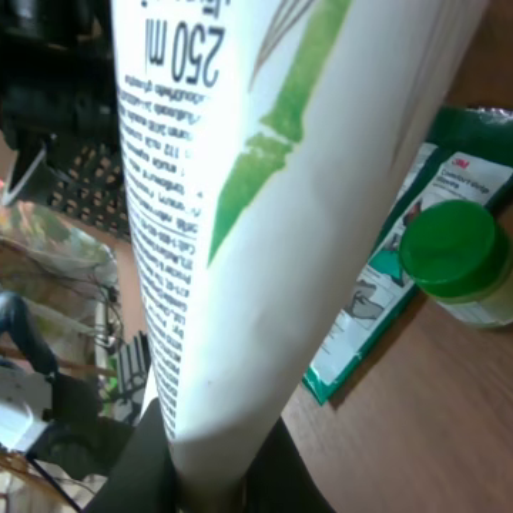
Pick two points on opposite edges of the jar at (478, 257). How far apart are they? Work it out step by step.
True size ≈ 6.0 cm
Opposite edges: (433, 298), (505, 234)
Size in the image = √((505 - 433)² + (298 - 234)²) = 96 px
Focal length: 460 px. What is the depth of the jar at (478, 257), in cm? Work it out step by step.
Distance = focal length · true size / size in the image = 460 · 6.0 / 96 = 28.8 cm
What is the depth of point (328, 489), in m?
0.384
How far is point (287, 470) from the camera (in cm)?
6.5
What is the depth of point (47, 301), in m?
2.498
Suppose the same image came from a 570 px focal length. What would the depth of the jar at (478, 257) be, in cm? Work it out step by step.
Distance = focal length · true size / size in the image = 570 · 6.0 / 96 = 35.6 cm
